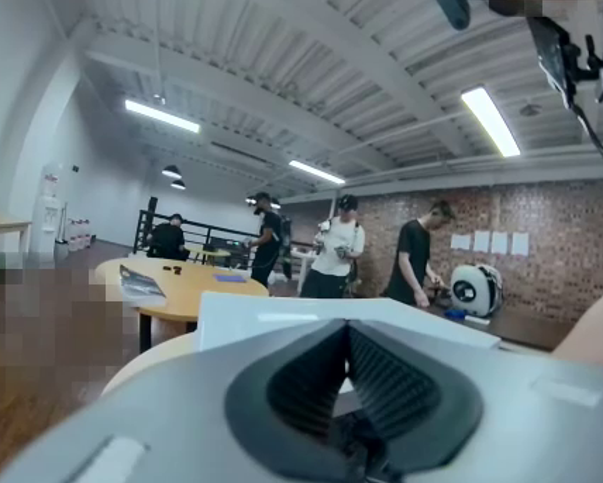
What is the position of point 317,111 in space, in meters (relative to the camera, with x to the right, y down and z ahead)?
(0.181, -1.842, 2.710)

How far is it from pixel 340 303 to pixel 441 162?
3.033 metres

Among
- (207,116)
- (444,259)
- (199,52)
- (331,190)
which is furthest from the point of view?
(331,190)

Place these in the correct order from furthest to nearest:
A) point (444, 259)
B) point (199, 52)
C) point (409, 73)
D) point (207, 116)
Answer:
1. point (207, 116)
2. point (444, 259)
3. point (199, 52)
4. point (409, 73)

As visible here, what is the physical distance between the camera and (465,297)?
114.9 cm

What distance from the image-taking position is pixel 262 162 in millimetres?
4605

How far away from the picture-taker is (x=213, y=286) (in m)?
1.230

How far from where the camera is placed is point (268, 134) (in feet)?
12.392

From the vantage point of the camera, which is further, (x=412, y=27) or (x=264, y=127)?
(x=264, y=127)

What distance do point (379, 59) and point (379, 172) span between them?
235.5cm

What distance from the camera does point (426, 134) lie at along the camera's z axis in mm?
2495

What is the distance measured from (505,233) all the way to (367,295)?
8.533 ft

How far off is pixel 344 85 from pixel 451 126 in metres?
1.462

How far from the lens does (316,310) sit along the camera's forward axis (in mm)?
388

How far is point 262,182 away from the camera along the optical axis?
5.130 metres

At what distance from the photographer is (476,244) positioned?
2356mm

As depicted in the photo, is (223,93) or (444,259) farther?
(444,259)

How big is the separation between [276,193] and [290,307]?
16.880ft

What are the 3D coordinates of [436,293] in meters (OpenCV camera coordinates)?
(1.786, 0.755, 2.515)

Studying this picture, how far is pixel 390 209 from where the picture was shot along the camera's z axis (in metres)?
3.784

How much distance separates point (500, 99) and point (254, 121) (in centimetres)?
360.9

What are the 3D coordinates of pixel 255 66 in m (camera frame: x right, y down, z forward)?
(-0.612, -1.984, 2.018)

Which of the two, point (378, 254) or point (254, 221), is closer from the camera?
point (378, 254)
